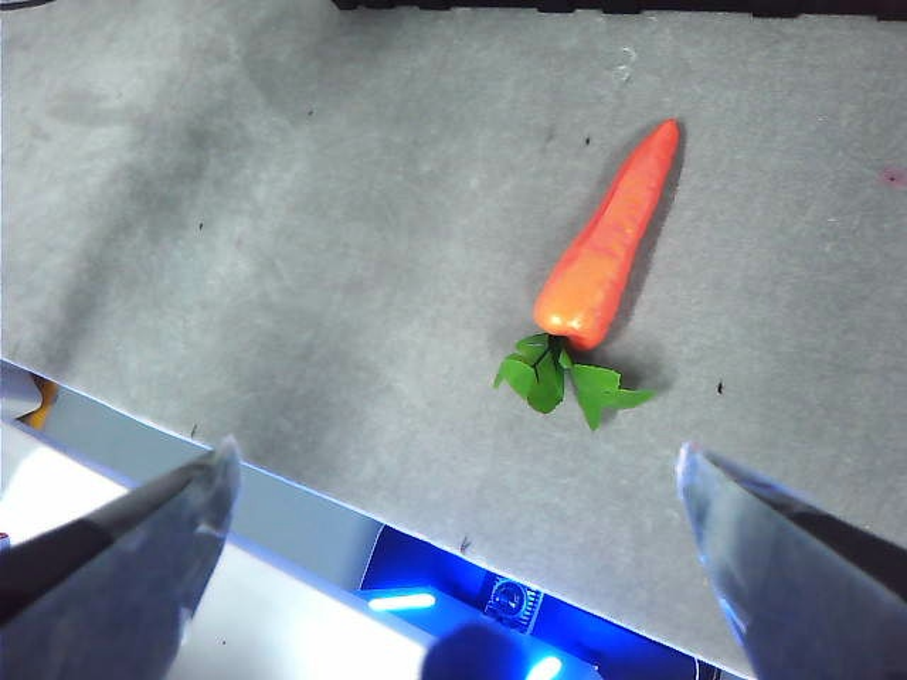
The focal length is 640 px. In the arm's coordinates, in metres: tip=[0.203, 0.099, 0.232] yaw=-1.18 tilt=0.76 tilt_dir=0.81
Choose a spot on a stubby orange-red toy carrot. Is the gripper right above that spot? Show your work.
Stubby orange-red toy carrot: at (577, 303)
Where the gripper would land: (617, 512)
Gap right in the image ~ -0.008 m
Gap up in the image ~ 0.103 m
Image right, in the arm's axes = (cos(yaw), sin(yaw)) = (cos(-1.18), sin(-1.18)) = (0.381, -0.925)
Image up, in the arm's axes = (-sin(yaw), cos(yaw)) = (0.925, 0.381)
Move = gap right * image right + gap up * image up = -0.008 * (0.381, -0.925) + 0.103 * (0.925, 0.381) = (0.092, 0.047) m
Target = tip + move = (0.203, 0.099) + (0.092, 0.047) = (0.295, 0.146) m
Length of the move = sqrt(0.092**2 + 0.047**2) = 0.103 m
Lined up (within 0.02 m)? 0.103 >= 0.02, so no
